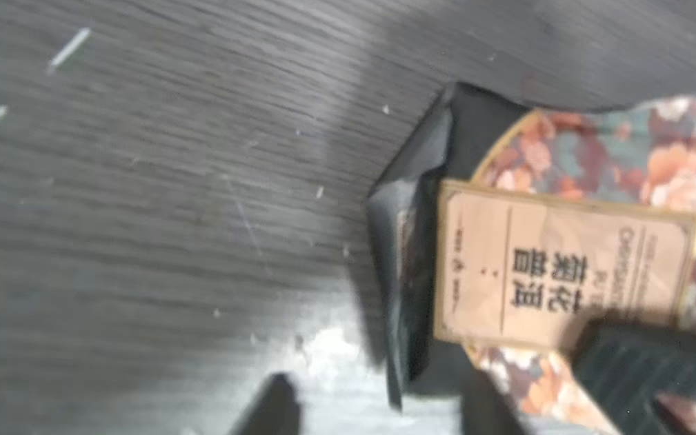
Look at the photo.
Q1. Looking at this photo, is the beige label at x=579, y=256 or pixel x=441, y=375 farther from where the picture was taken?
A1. pixel x=441, y=375

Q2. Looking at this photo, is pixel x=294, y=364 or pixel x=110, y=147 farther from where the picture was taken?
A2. pixel x=294, y=364

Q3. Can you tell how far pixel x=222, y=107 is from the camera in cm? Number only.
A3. 10.2

